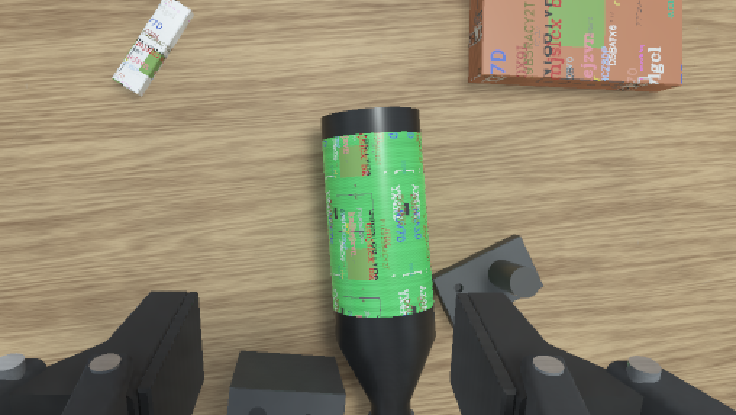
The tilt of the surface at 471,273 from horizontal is 0°.
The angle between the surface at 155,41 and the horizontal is 0°.
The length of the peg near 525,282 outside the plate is 0.04 m.
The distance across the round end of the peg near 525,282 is 0.02 m.
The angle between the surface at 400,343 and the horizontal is 6°.
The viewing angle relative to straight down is 9°.
